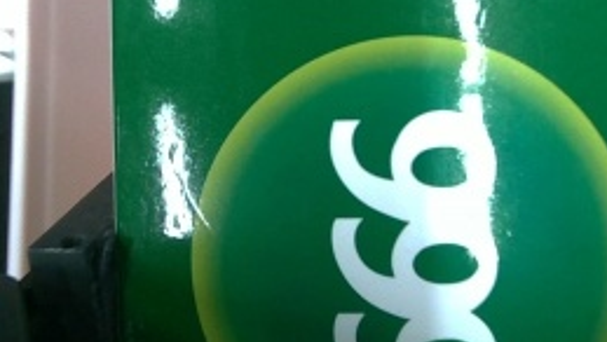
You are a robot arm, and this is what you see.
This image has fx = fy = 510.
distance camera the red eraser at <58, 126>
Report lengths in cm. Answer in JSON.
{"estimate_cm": null}
Tell me the distance between the surface at <92, 258> and the surface at <172, 24>. Report lengths in cm. Answer in JSON.
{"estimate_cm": 3}
Give a pixel on the green carton, and its distance along the optical axis in cm. Answer in JSON.
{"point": [408, 165], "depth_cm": 6}
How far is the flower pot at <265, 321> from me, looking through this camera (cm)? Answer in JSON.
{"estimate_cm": null}
